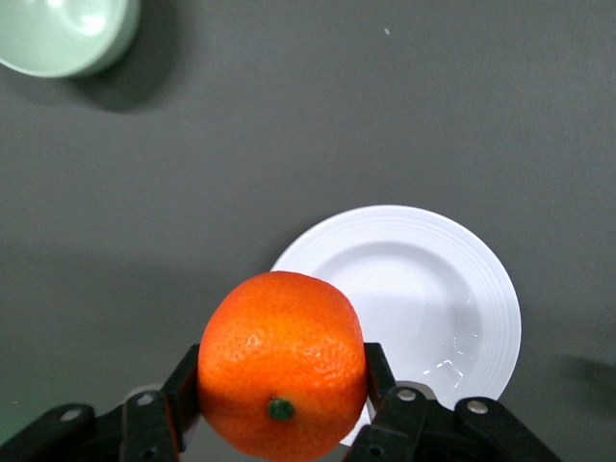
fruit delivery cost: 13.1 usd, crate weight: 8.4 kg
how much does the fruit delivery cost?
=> the fruit delivery costs 13.1 usd.
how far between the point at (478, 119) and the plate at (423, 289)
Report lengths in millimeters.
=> 152mm.
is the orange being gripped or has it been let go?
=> gripped between the jaws
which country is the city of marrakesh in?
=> morocco
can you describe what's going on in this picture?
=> a black gripper is holding an orange above a plain grey surface. a white plate sits just behind the fruit, and part of a pale green bowl shows in the top left corner.
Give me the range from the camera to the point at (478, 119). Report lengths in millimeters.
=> 313mm.
